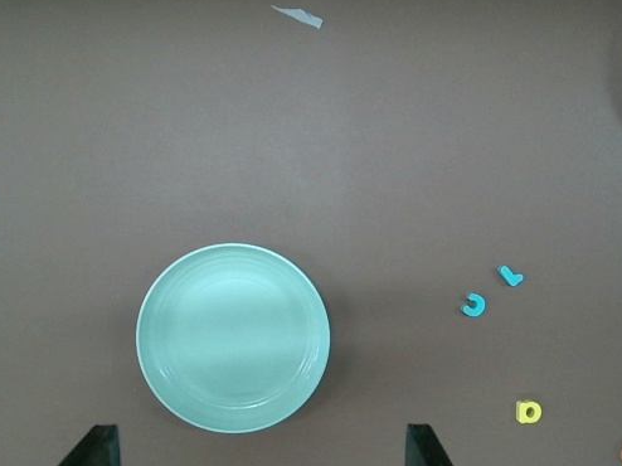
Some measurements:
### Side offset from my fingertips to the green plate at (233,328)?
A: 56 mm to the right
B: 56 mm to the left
B: 56 mm to the left

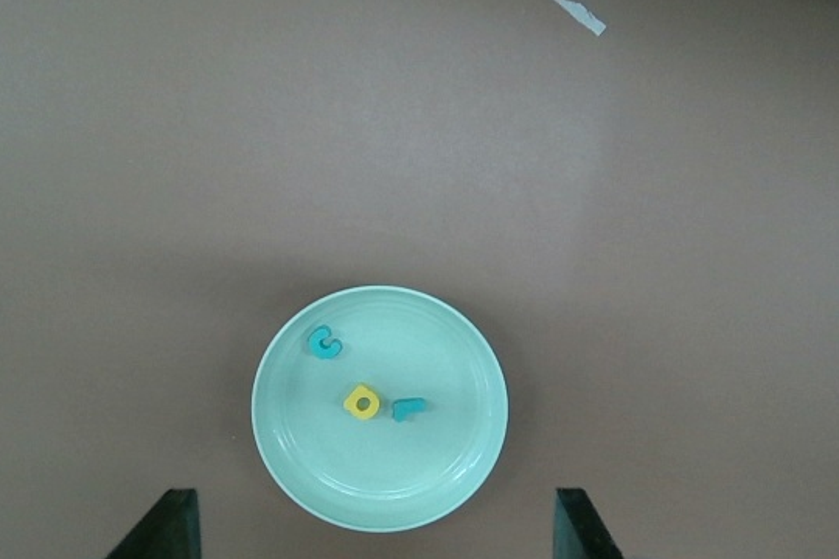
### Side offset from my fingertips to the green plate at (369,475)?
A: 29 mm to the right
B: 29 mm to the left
B: 29 mm to the left

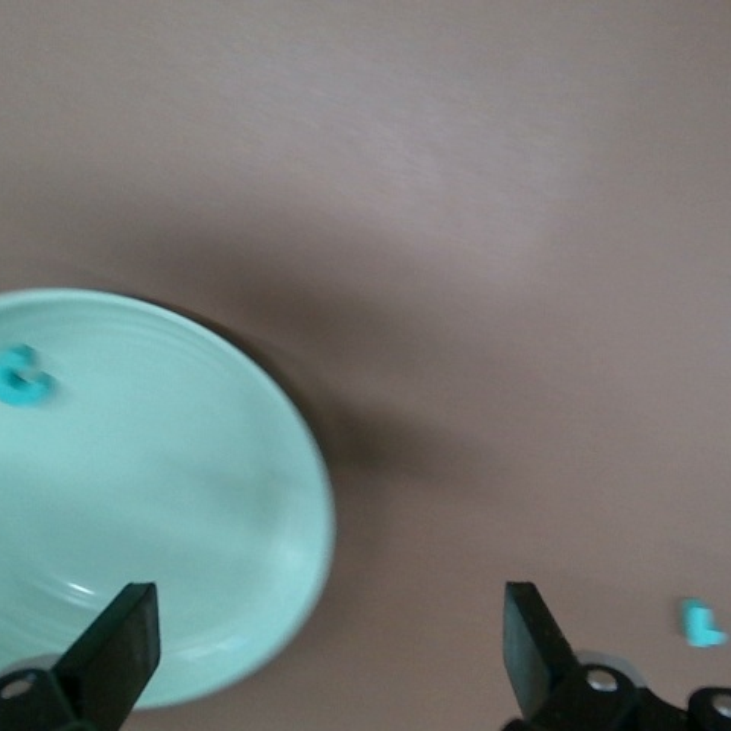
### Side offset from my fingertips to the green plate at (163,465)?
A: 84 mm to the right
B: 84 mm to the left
B: 84 mm to the left

